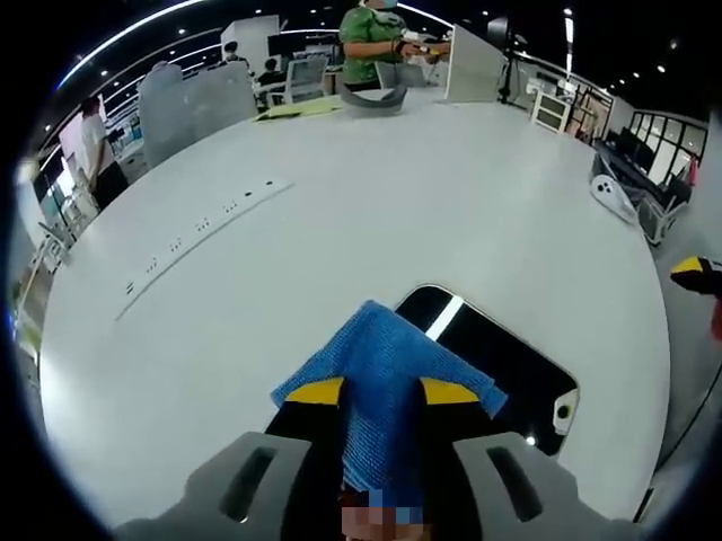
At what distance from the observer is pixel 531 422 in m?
0.109

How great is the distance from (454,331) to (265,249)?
6.98 inches

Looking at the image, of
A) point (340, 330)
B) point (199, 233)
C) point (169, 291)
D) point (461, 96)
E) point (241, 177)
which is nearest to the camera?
point (340, 330)

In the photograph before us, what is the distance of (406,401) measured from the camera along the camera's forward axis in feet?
0.352

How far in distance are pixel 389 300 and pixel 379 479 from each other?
12.2 centimetres

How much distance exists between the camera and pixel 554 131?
767 millimetres

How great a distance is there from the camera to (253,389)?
12.9cm

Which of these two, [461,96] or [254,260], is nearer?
[254,260]

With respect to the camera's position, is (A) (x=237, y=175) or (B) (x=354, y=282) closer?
(B) (x=354, y=282)

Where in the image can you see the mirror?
(507, 360)

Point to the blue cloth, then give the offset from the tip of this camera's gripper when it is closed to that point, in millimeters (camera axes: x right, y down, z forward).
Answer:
(390, 377), offset (11, 3, -8)

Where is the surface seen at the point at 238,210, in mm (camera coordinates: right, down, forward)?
(-166, -79, 250)

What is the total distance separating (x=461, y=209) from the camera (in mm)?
251

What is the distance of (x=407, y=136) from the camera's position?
1.316 feet

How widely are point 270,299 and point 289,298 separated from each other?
1.6 centimetres

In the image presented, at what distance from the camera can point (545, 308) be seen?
169 mm

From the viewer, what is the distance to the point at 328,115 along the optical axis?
0.526m

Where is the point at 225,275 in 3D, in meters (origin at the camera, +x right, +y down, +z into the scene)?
(-0.137, 0.000, 0.187)

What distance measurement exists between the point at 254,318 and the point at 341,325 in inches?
2.67

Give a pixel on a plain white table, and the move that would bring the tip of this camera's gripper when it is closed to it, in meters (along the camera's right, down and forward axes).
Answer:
[373,203], offset (0.002, -0.128, 0.127)
